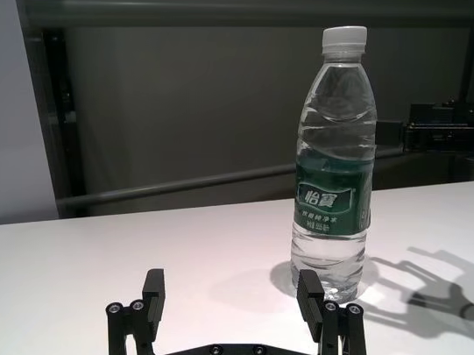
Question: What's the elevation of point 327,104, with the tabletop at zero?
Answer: Its height is 16.6cm.

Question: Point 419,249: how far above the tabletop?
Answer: Its height is 0.0cm.

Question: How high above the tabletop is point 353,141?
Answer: Its height is 14.1cm.

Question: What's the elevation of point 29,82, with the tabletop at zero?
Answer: It's 18.4cm up.

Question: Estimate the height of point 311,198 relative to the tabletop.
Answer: It's 9.6cm up.

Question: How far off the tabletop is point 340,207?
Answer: It's 9.3cm up.

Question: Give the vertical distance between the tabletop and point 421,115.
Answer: Its height is 15.9cm.

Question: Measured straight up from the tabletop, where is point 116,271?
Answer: Its height is 0.0cm.

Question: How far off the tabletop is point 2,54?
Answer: It's 21.8cm up.

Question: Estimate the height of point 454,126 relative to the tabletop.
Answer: Its height is 15.4cm.

